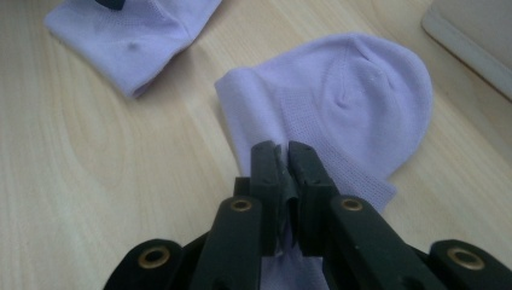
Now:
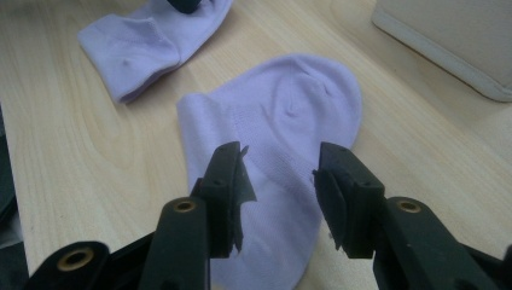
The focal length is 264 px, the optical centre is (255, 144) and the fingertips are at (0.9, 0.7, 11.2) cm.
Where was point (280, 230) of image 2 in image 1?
out of view
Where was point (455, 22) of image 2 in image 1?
out of view
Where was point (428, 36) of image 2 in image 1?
[495, 55]
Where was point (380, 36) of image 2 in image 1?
[432, 47]
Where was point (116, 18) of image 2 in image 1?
out of view
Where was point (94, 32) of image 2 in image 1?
[70, 13]
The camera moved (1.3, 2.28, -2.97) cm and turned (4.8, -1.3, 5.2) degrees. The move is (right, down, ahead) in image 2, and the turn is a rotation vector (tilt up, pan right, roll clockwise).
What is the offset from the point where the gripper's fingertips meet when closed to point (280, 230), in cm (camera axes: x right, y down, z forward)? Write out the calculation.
Same point in image 1: out of view, so can't triangulate
Depth by eye ≈ 12.2 cm
Right of the camera = (x - centre x) · depth / focal length = (280 - 255) · 12.2 / 264 = 1.2 cm
Down from the camera = (y - centre y) · depth / focal length = (230 - 144) · 12.2 / 264 = 4.0 cm
Offset = (right, down, depth) - fingertips = (1.2, 4.0, 12.2) - (0.9, 0.7, 11.2) = (0.3, 3.3, 1.0) cm
Between the fingers? no
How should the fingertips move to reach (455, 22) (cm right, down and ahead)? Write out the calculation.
Same point in image 1: out of view, so can't triangulate
Depth by eye ≈ 14.7 cm
Right of the camera ≈ 11.3 cm
Down from the camera ≈ -6.9 cm
Offset = (right, down, depth) - fingertips = (11.3, -6.9, 14.7) - (0.9, 0.7, 11.2) = (10.4, -7.6, 3.5) cm
Between the fingers? no
